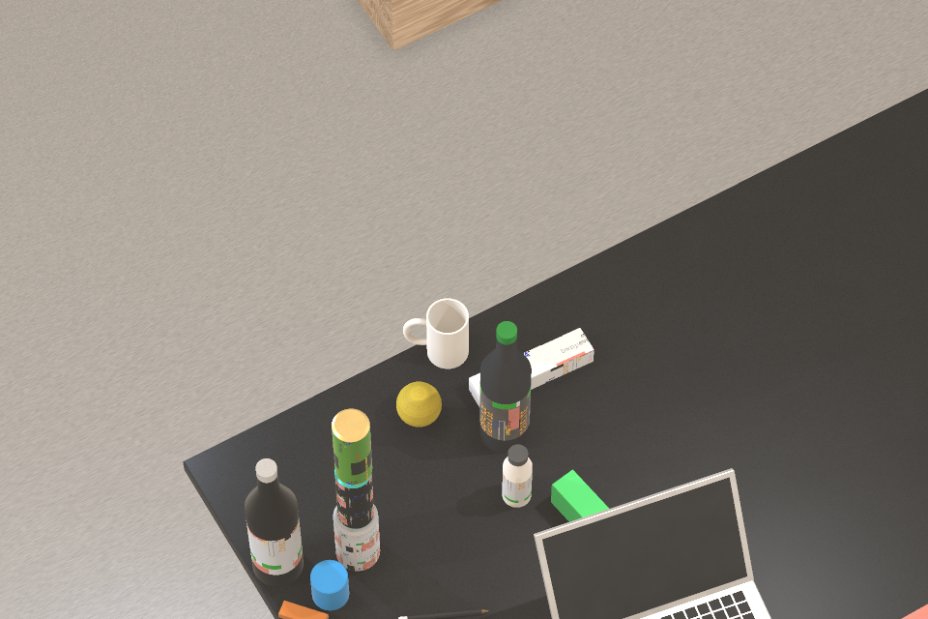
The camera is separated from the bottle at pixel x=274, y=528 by 415 centimeters.
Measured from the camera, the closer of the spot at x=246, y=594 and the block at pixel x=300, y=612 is the block at pixel x=300, y=612.
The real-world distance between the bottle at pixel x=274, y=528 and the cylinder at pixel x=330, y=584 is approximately 15 centimeters.
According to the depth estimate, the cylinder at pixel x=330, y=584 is 424 centimeters from the camera.
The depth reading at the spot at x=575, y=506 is 431 centimeters.
